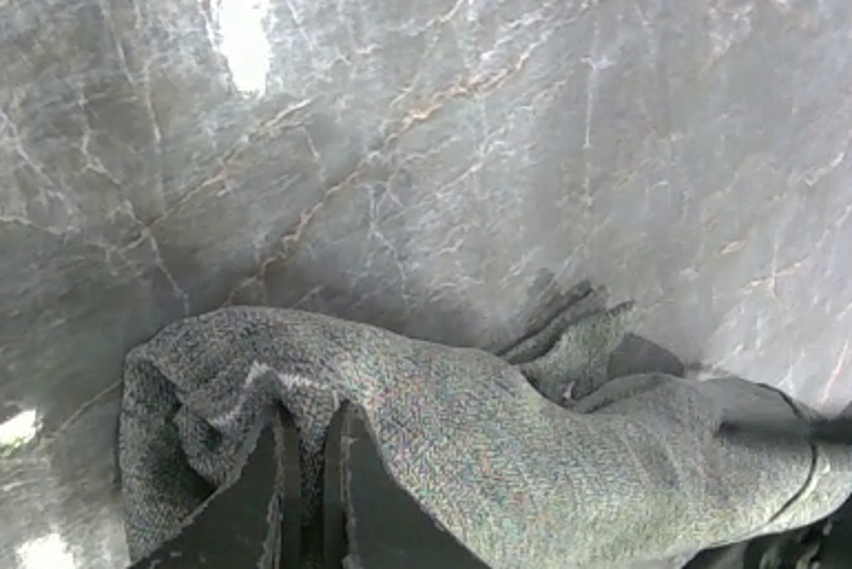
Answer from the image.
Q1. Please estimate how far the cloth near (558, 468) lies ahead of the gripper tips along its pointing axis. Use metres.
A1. 0.018m

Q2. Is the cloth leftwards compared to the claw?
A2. No

